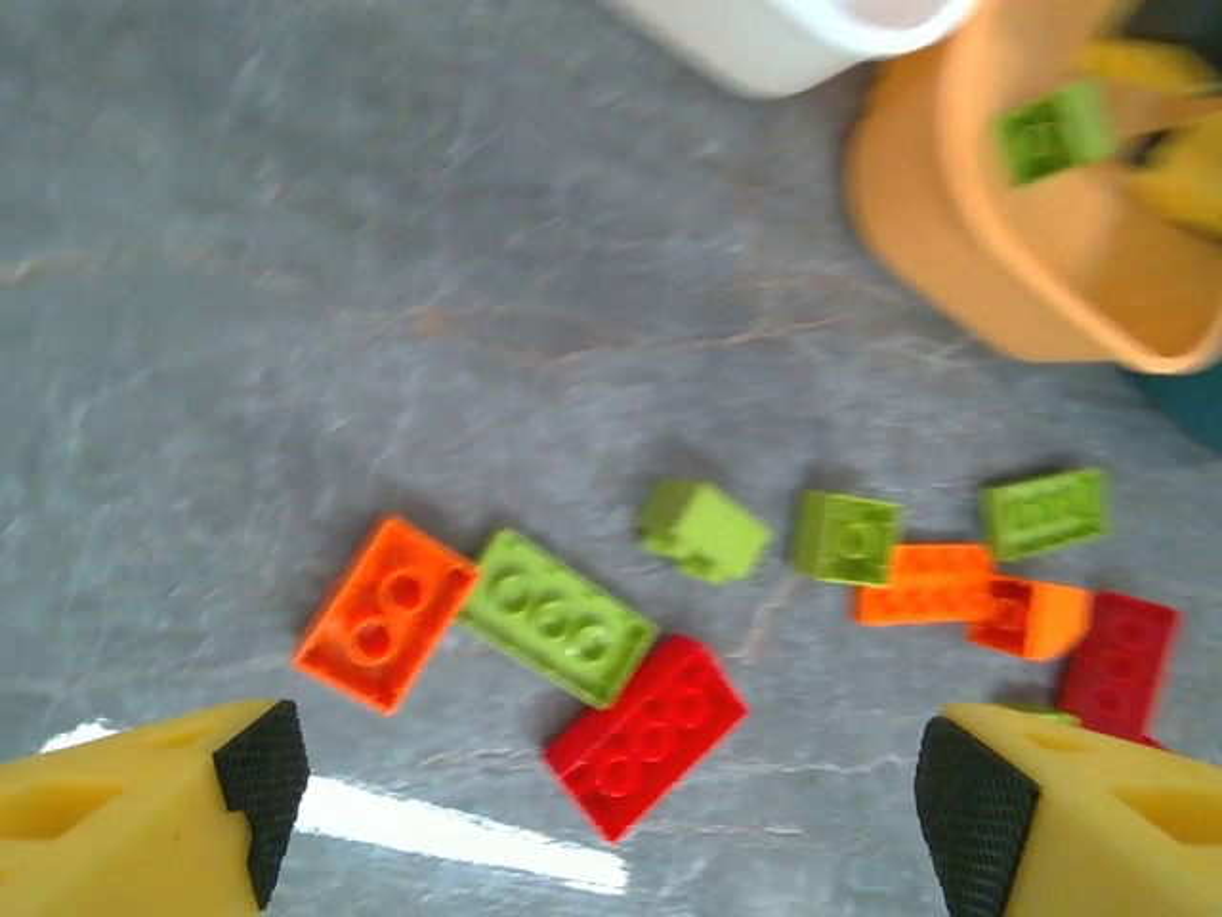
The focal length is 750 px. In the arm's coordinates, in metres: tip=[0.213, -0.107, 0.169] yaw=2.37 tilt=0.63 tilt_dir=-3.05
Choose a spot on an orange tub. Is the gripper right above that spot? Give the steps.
Orange tub: at (1117, 276)
Going straight down, the gripper lands at: (419, 590)
Gap right in the image ~ 0.302 m
Gap up in the image ~ 0.114 m
Image right, in the arm's axes = (cos(yaw), sin(yaw)) = (cos(2.37), sin(2.37)) = (-0.717, 0.697)
Image up, in the arm's axes = (-sin(yaw), cos(yaw)) = (-0.697, -0.717)
Move = gap right * image right + gap up * image up = 0.302 * (-0.717, 0.697) + 0.114 * (-0.697, -0.717) = (-0.296, 0.129) m
Target = tip + move = (0.213, -0.107) + (-0.296, 0.129) = (-0.083, 0.022) m
Length of the move = sqrt((-0.296)**2 + 0.129**2) = 0.323 m
Lined up (within 0.02 m)? 0.323 >= 0.02, so no
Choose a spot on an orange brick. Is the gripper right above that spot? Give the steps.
Orange brick: at (379, 625)
Going straight down, the gripper lands at: (419, 590)
Gap right in the image ~ -0.011 m
Gap up in the image ~ -0.010 m
Image right, in the arm's axes = (cos(yaw), sin(yaw)) = (cos(2.37), sin(2.37)) = (-0.717, 0.697)
Image up, in the arm's axes = (-sin(yaw), cos(yaw)) = (-0.697, -0.717)
Move = gap right * image right + gap up * image up = -0.011 * (-0.717, 0.697) + (-0.010) * (-0.697, -0.717) = (0.015, 0.000) m
Target = tip + move = (0.213, -0.107) + (0.015, 0.000) = (0.228, -0.107) m
Length of the move = sqrt(0.015**2 + 0.000**2) = 0.015 m
Lined up (within 0.02 m)? 0.015 < 0.02, so yes
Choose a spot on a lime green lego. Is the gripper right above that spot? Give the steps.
Lime green lego: at (541, 612)
Going straight down, the gripper lands at: (419, 590)
Gap right in the image ~ 0.041 m
Gap up in the image ~ -0.012 m
Image right, in the arm's axes = (cos(yaw), sin(yaw)) = (cos(2.37), sin(2.37)) = (-0.717, 0.697)
Image up, in the arm's axes = (-sin(yaw), cos(yaw)) = (-0.697, -0.717)
Move = gap right * image right + gap up * image up = 0.041 * (-0.717, 0.697) + (-0.012) * (-0.697, -0.717) = (-0.021, 0.037) m
Target = tip + move = (0.213, -0.107) + (-0.021, 0.037) = (0.192, -0.070) m
Length of the move = sqrt((-0.021)**2 + 0.037**2) = 0.043 m
Lined up (within 0.02 m)? 0.043 >= 0.02, so no
